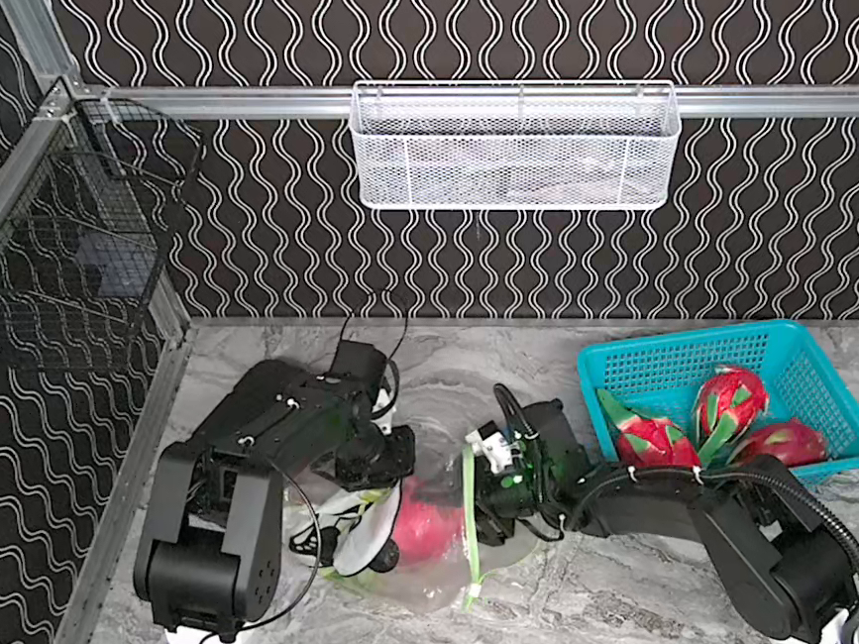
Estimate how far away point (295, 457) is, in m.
0.643
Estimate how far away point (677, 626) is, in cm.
91.1
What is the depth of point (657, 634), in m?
0.909
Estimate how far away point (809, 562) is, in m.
0.586
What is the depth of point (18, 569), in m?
0.871
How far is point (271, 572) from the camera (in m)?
0.579
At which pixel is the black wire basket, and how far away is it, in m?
(82, 246), 0.927 m
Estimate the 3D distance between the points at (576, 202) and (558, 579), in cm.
48.0
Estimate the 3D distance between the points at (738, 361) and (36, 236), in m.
0.960
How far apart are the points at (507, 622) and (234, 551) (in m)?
0.457
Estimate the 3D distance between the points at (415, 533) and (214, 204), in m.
0.600
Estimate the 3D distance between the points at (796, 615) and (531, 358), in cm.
68.6
